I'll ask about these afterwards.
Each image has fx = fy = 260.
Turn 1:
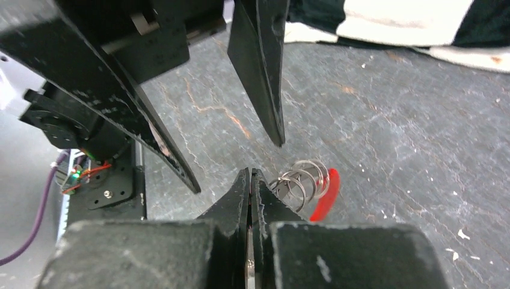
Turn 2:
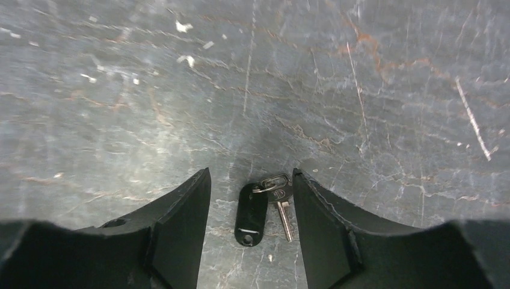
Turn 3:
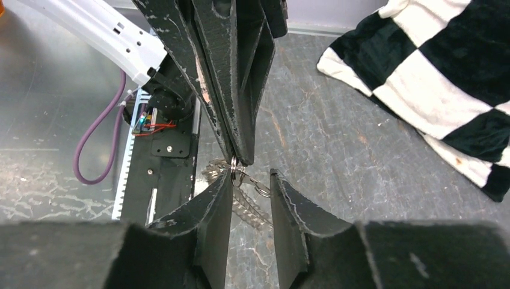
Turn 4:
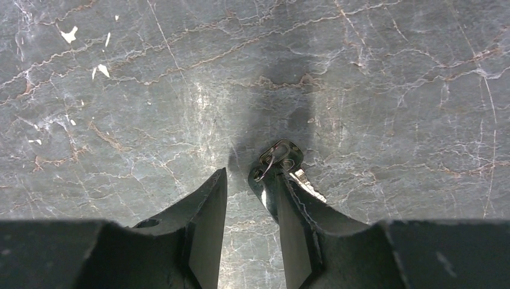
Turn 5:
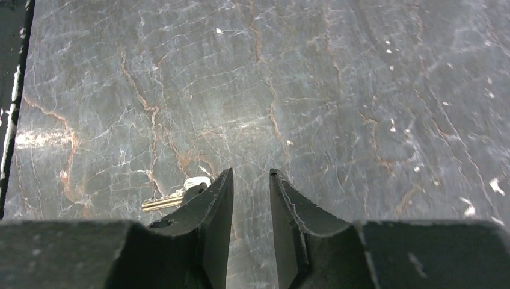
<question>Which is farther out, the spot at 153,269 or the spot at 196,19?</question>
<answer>The spot at 196,19</answer>
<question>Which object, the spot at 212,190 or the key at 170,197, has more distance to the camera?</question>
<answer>The key at 170,197</answer>
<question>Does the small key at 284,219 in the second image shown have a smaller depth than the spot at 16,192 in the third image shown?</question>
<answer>Yes</answer>
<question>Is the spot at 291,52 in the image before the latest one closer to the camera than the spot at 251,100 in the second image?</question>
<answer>Yes</answer>
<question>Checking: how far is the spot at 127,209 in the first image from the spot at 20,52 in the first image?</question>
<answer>32.2 cm</answer>
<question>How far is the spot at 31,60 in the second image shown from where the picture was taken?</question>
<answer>18.4 cm</answer>
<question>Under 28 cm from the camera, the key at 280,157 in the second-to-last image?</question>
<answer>Yes</answer>
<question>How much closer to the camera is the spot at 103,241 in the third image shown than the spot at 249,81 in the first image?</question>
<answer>13.2 cm</answer>
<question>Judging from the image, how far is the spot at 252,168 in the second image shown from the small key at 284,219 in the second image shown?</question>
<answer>4.6 cm</answer>
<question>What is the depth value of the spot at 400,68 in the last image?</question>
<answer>19.2 cm</answer>
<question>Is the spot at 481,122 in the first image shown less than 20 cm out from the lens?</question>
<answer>No</answer>
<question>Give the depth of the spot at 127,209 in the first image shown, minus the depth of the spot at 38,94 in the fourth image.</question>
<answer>19.9 cm</answer>
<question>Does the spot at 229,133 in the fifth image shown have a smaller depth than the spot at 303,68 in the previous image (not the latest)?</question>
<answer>No</answer>
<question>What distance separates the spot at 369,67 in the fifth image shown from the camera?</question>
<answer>19.3 cm</answer>
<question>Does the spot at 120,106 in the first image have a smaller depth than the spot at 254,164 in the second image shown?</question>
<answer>Yes</answer>
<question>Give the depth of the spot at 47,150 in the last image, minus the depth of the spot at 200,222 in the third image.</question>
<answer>12.0 cm</answer>
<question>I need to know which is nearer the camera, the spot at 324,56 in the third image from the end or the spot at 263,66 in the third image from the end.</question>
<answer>The spot at 263,66 in the third image from the end</answer>
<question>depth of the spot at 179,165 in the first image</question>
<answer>14.6 cm</answer>
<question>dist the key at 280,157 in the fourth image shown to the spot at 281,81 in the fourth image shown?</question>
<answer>4.3 cm</answer>
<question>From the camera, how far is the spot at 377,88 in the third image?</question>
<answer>55.1 cm</answer>
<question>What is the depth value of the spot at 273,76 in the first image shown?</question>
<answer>14.3 cm</answer>
